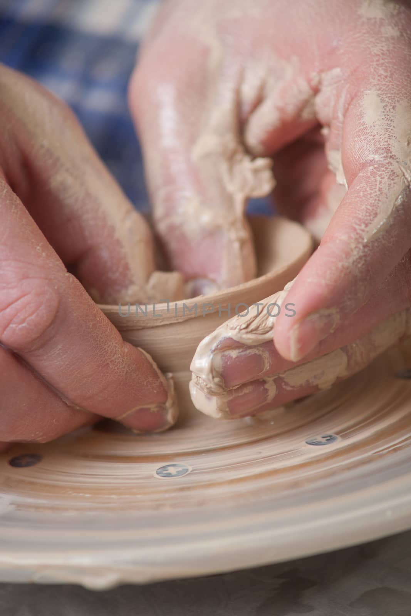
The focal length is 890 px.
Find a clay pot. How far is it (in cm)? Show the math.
Pixel: (188, 327)
Opposite edges: (150, 353), (307, 233)
Span in the image = sqrt((307 - 150)^2 + (353 - 233)^2) = 198 px
Actual span: about 7.5 cm
Depth = focal length * actual span / span in the image = 890 * 7.5 / 198 = 33.7 cm
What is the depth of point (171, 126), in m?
0.41
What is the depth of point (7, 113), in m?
0.36
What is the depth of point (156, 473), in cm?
31.8
